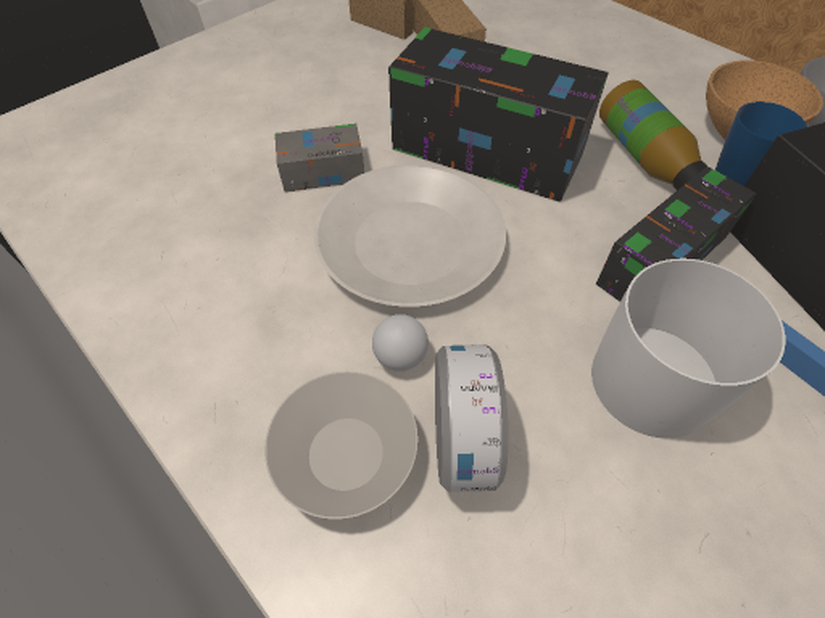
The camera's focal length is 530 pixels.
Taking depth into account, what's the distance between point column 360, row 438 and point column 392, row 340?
about 68 mm
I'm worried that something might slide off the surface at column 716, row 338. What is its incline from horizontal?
about 88 deg
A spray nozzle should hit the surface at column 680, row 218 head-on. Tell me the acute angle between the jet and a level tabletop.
about 90 deg
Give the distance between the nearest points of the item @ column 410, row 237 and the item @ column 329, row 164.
about 8 mm
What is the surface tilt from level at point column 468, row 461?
about 56 deg
